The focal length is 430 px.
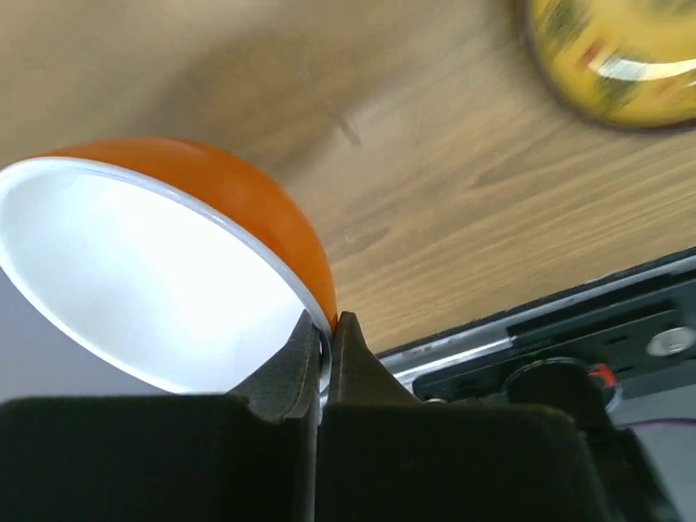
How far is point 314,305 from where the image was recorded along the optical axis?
0.116m

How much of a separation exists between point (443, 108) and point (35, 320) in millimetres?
284

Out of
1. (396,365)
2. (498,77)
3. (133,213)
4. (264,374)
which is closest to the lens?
(264,374)

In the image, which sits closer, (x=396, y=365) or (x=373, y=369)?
(x=373, y=369)

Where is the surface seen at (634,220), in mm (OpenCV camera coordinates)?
(165, -27, 245)

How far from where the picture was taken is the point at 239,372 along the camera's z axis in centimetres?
17.3

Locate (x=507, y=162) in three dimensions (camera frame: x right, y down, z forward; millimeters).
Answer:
(82, -54, 222)

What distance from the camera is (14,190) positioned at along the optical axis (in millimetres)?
114

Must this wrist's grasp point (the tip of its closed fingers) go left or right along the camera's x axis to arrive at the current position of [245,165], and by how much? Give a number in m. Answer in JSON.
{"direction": "left", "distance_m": 0.025}

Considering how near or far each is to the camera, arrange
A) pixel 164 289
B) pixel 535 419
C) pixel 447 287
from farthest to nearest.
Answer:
pixel 447 287 → pixel 164 289 → pixel 535 419

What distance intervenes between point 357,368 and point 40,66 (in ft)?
0.684

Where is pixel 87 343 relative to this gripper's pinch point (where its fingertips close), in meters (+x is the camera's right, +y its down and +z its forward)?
(-0.095, 0.011, 0.013)

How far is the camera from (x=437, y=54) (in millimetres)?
188

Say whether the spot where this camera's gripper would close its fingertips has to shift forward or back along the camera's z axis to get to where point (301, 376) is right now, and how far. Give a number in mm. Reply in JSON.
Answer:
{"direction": "back", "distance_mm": 61}

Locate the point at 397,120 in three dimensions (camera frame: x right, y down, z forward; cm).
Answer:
(2.3, -7.1, 20.8)

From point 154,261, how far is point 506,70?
17.3 centimetres

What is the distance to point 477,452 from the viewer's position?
3.1 centimetres

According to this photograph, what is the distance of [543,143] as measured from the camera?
21.5 centimetres

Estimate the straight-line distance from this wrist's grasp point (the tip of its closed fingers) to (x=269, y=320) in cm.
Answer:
3.3

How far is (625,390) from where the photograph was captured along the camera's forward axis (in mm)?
352

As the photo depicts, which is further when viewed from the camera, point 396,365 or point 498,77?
point 396,365

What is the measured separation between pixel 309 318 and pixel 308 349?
1.02 inches

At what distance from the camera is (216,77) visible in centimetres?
19.5

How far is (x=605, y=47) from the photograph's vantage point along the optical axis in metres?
0.182

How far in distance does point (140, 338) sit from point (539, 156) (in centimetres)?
20.8

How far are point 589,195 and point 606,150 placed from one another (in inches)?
1.05

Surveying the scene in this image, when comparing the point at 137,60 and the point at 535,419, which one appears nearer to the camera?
the point at 535,419
